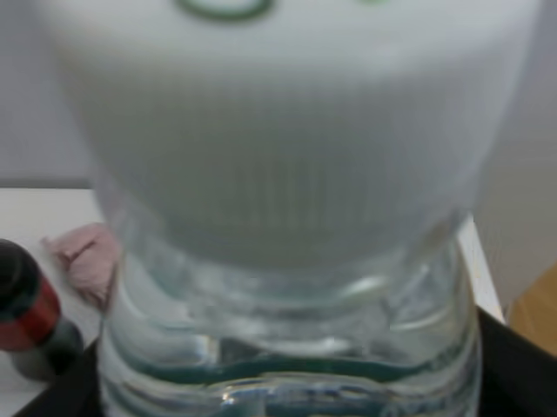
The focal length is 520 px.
Input: Can you tell how far the point at <516, 210> is from the camera? Answer in cm.
Output: 72.5 centimeters
Input: nearer the camera? the point at <26, 29> or the point at <68, 296>
Output: the point at <26, 29>
Input: the depth at the point at <545, 191>? Answer in cm.
Output: 69.2 centimeters
Input: What margin of depth does the point at <520, 327> have over the point at <470, 257>? Answer in cm.
Output: 76.6 centimeters
Input: Looking at this photo, what's the depth of the point at <30, 214>? Answer in cm.
Output: 60.7 centimeters
